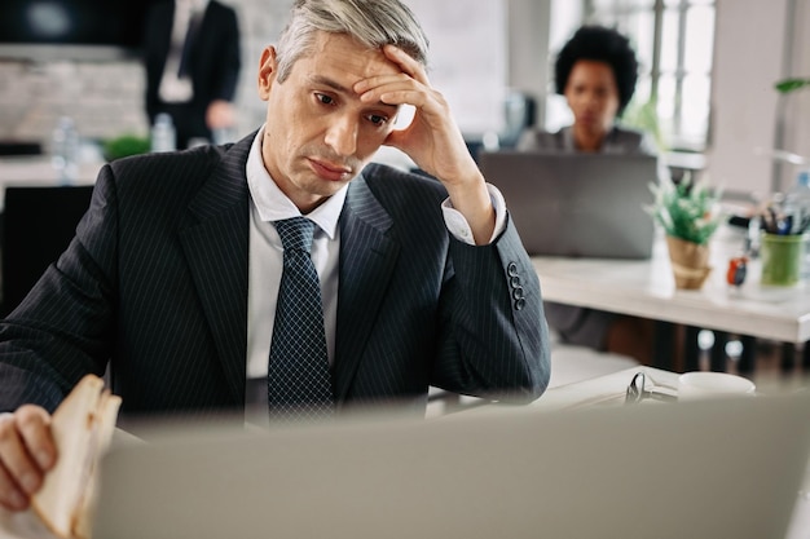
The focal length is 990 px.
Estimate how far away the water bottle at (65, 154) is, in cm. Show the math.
Edge pixels: (65, 116), (65, 184)
Physical span ≈ 25.6 cm
Span in the image = 184 − 116 = 68 px
Depth = focal length × physical span ÷ span in the image = 990 × 25.6 ÷ 68 = 372.7 cm
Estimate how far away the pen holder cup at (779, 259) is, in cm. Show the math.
Edge pixels: (782, 235), (783, 287)
Physical span ≈ 11.3 cm
Span in the image = √((783 − 782)² + (287 − 235)²) = 52 px
Depth = focal length × physical span ÷ span in the image = 990 × 11.3 ÷ 52 = 215.1 cm
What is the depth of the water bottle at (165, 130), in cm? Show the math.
Edge pixels: (163, 112), (163, 152)
Physical span ≈ 15.8 cm
Span in the image = 152 − 112 = 40 px
Depth = focal length × physical span ÷ span in the image = 990 × 15.8 ÷ 40 = 391.1 cm
